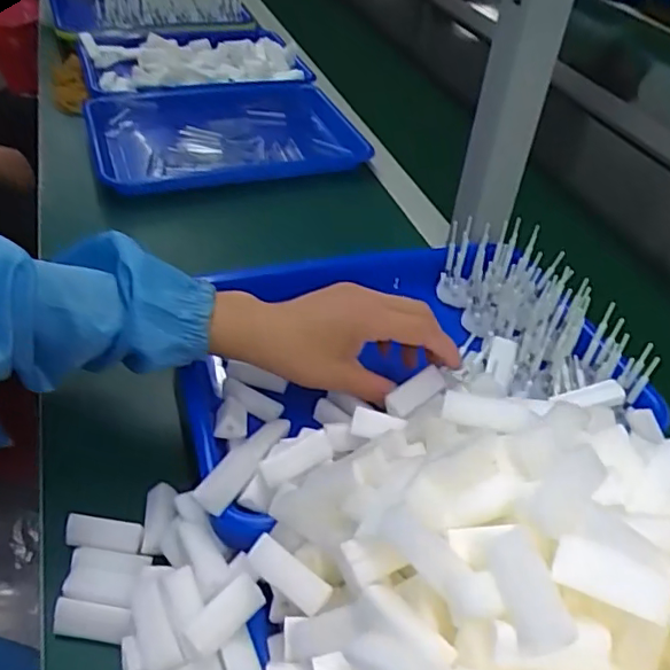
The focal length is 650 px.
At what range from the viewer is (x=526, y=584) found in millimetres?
267

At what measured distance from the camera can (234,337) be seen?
1.469ft

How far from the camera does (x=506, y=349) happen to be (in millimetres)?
495

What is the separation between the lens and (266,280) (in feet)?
1.879

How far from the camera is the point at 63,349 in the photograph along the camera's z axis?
411 millimetres

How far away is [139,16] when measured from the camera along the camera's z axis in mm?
1128

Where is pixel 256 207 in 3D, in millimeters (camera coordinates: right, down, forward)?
(-96, -157, 792)

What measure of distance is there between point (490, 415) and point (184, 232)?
568mm

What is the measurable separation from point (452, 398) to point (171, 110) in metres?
0.713

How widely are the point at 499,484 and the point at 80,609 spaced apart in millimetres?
249

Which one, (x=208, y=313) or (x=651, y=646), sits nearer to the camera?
(x=651, y=646)

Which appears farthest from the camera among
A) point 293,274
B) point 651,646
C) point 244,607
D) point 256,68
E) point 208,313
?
point 256,68

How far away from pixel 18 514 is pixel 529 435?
947mm

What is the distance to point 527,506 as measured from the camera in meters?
0.292

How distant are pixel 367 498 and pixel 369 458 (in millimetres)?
34

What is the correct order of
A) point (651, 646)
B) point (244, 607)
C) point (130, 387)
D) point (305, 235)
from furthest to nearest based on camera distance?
point (305, 235), point (130, 387), point (244, 607), point (651, 646)

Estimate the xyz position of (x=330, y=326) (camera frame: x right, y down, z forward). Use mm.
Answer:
(-3, -6, 438)

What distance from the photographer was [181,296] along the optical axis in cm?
41.8

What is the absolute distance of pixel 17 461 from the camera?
1.121 meters

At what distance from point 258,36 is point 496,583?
1.044m

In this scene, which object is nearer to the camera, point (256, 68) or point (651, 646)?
point (651, 646)

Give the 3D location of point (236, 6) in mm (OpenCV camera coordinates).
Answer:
(-179, -600, 1180)

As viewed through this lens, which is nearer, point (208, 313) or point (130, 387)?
point (208, 313)
